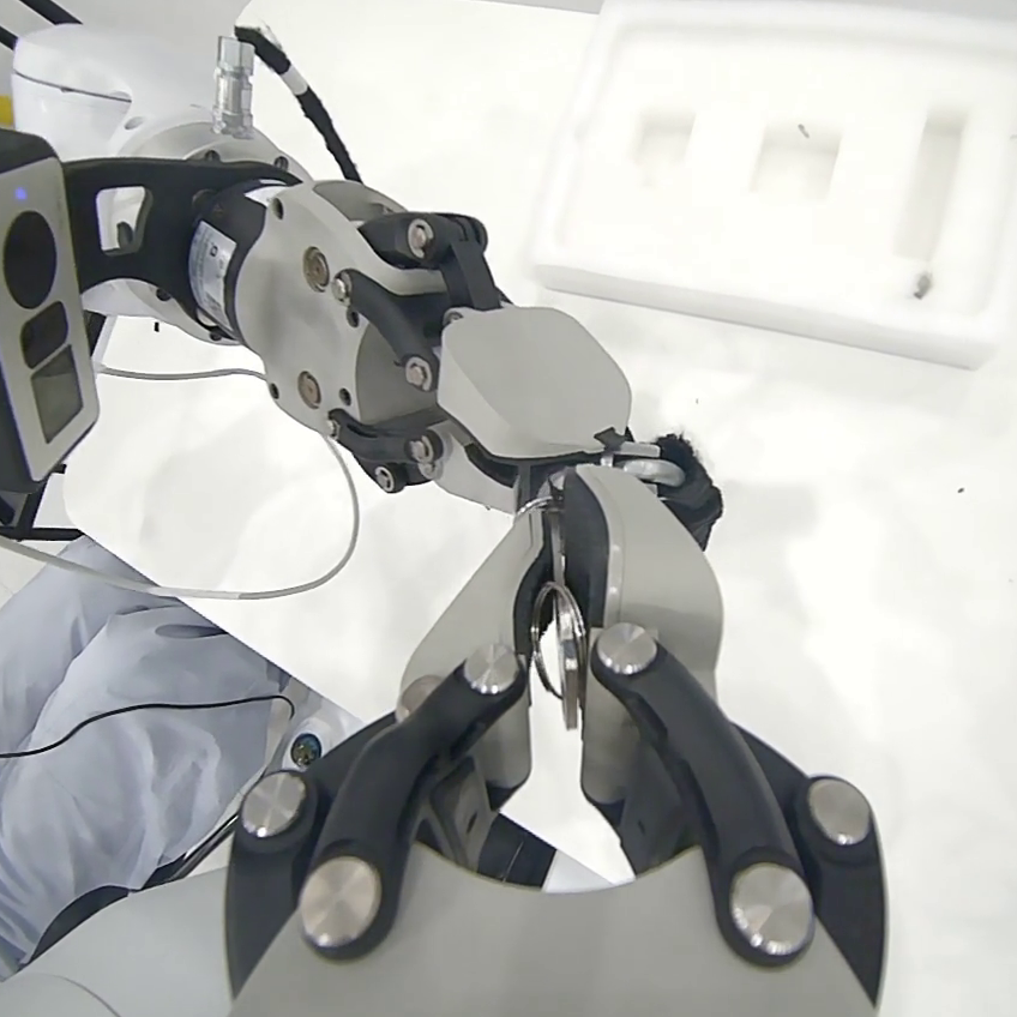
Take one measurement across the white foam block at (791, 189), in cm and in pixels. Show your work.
Real span ~ 21.1 cm
Edge pixels: (765, 328), (826, 5)
Span in the image = sqrt((826 - 765)**2 + (328 - 5)**2) = 329 px
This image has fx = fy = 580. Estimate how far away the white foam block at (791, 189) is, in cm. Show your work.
Depth = focal length * real span / span in the image = 580 * 21.1 / 329 = 37.2 cm
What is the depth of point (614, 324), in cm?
42.7
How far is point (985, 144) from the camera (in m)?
0.330
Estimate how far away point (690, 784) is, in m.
0.067
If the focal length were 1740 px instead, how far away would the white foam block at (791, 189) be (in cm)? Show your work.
Depth = focal length * real span / span in the image = 1740 * 21.1 / 329 = 111.6 cm
